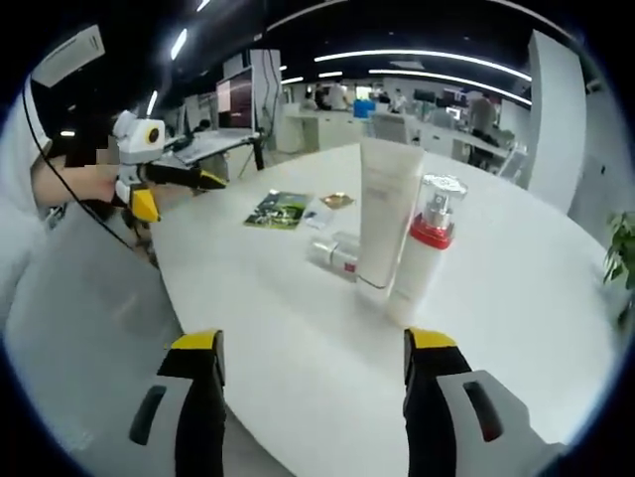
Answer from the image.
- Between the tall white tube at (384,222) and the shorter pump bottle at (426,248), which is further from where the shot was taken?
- The tall white tube.
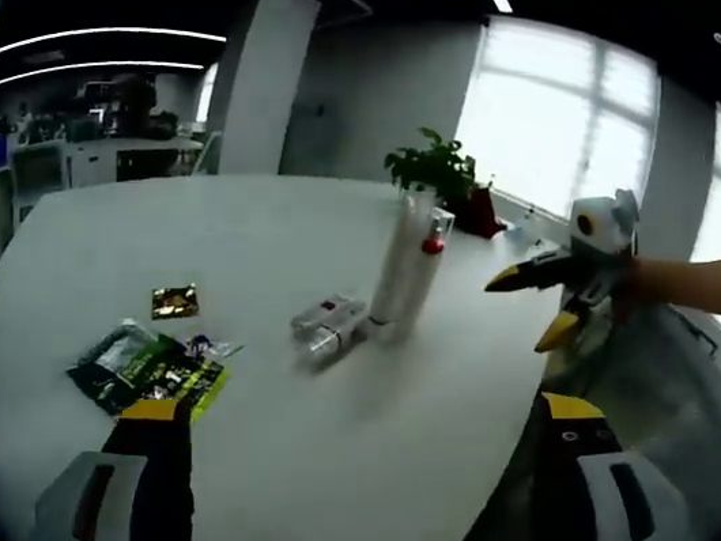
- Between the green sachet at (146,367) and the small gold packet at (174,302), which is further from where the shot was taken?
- The small gold packet.
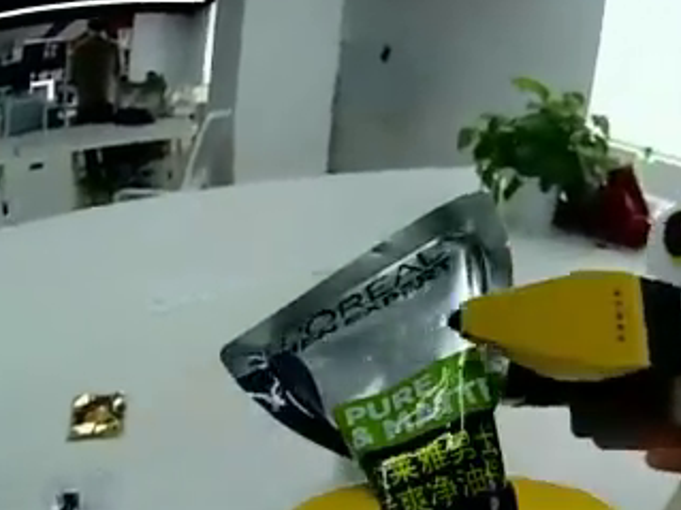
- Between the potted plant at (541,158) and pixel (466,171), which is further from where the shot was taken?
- Pixel (466,171).
